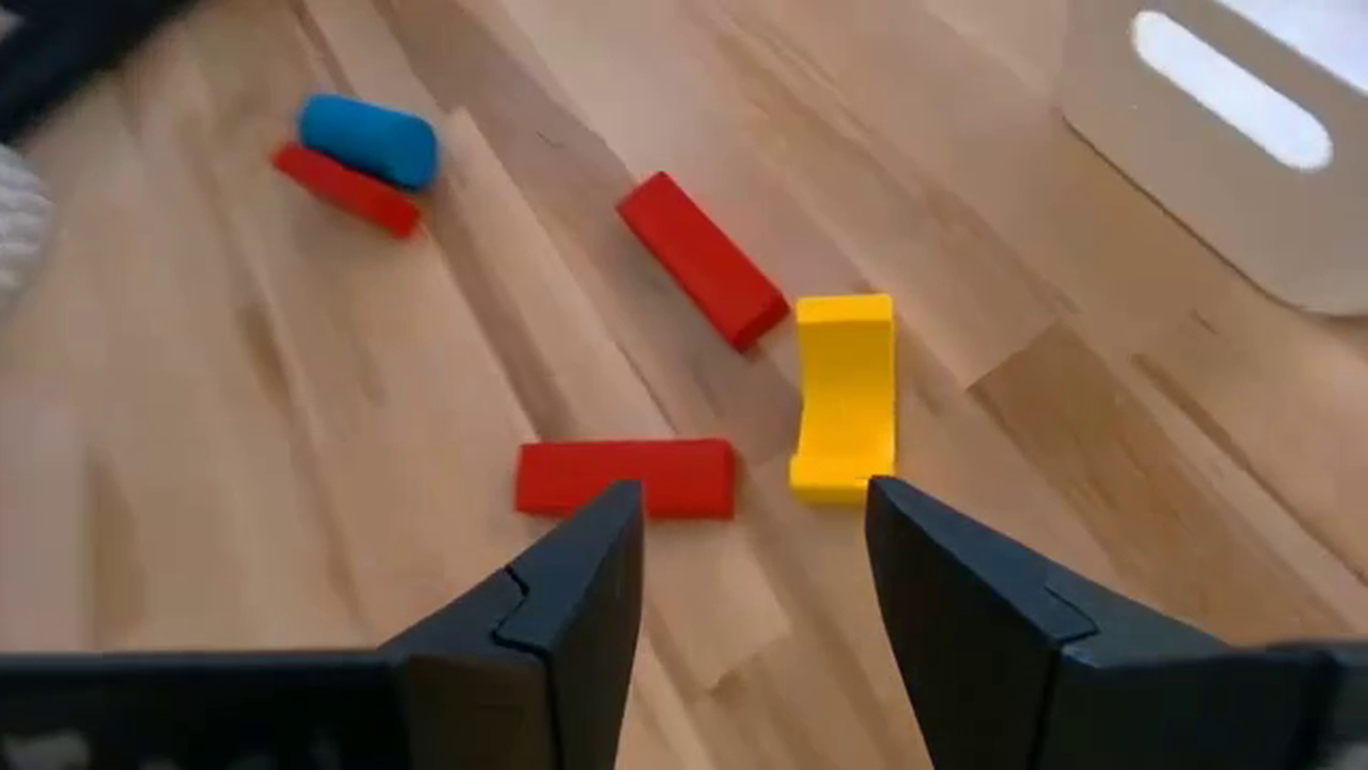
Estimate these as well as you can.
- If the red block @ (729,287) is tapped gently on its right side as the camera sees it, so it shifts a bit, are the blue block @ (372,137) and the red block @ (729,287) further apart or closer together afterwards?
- Closer together.
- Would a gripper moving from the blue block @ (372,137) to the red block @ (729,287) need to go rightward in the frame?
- Yes.
